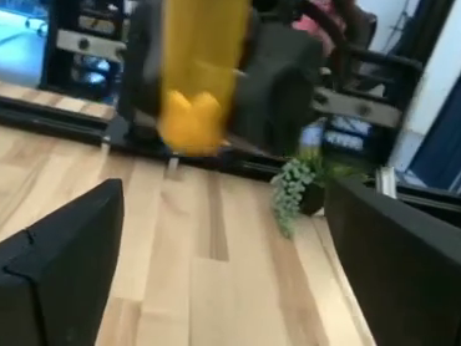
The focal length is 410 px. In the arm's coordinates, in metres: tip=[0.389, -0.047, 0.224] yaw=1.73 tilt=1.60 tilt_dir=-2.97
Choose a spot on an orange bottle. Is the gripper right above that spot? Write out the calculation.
Orange bottle: pixel (202, 40)
Where the gripper would land: below the image
Gap right in the image ≈ -0.016 m
Gap up in the image ≈ 0.011 m
Image right, in the arm's axes = (cos(yaw), sin(yaw)) = (cos(1.73), sin(1.73)) = (-0.159, 0.987)
Image up, in the arm's axes = (-sin(yaw), cos(yaw)) = (-0.987, -0.159)
Move = gap right × image right + gap up × image up = -0.016 × (-0.159, 0.987) + 0.011 × (-0.987, -0.159) = (-0.008, -0.018) m
Goal = tip + move = (0.389, -0.047) + (-0.008, -0.018) = (0.381, -0.065) m
Distance to move = √((-0.008)² + (-0.018)²) = 0.01970 m
Lined up (within 0.02 m)? 0.01970 < 0.02, so yes
